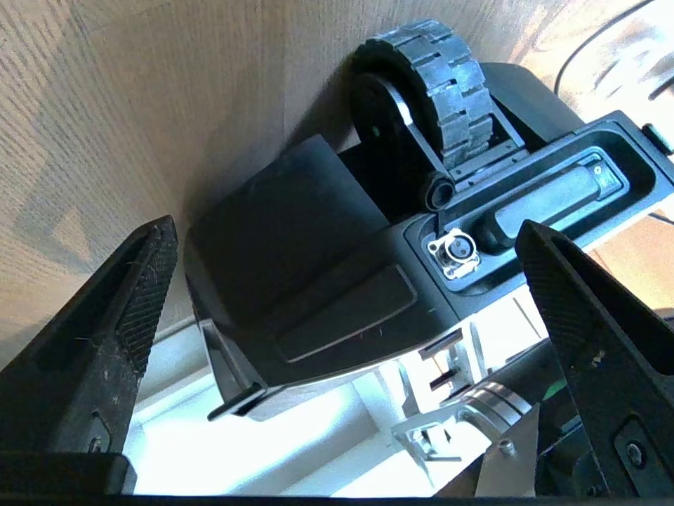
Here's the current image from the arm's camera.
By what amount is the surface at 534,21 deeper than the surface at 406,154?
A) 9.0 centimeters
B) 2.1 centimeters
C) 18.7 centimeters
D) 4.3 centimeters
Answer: C)
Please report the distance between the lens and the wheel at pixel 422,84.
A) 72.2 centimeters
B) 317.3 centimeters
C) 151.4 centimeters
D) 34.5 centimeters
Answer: D)
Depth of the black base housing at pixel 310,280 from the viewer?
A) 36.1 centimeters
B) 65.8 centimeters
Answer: A)
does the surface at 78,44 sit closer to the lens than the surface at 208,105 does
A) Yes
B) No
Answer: A)
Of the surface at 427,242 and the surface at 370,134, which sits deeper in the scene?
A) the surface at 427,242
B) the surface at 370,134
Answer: B)
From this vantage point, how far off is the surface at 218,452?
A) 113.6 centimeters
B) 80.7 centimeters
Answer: A)
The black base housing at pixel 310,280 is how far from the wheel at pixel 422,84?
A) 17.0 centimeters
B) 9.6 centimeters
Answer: A)
